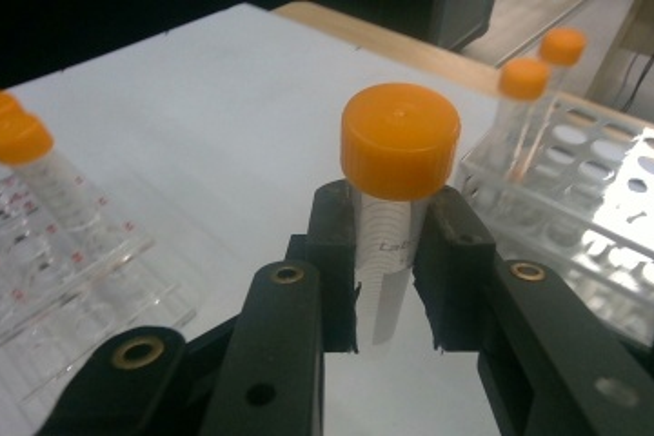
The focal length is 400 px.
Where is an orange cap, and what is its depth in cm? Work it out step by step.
Position in the image: (15, 137)
Opposite edges: (4, 117), (27, 162)
Size in the image = sqrt((27 - 4)**2 + (162 - 117)**2) = 51 px
Physical size ~ 2.0 cm
Distance = focal length * physical size / size in the image = 400 * 2.0 / 51 = 15.7 cm
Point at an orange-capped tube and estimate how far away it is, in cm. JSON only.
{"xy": [400, 118], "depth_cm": 6.6}
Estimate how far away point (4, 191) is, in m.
0.199
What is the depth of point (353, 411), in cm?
19.9
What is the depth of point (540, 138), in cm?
23.1
